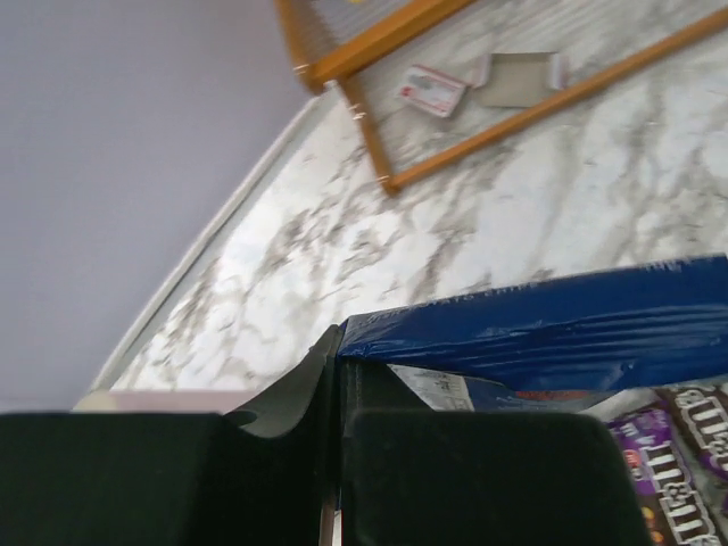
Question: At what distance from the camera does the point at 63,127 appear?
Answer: 41.0 cm

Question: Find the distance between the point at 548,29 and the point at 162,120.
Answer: 40.9 cm

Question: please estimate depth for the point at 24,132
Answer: 39.3 cm

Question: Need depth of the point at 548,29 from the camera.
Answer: 44.6 cm

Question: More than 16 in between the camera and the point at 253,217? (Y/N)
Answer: Y

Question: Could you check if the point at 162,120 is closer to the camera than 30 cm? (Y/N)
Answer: N

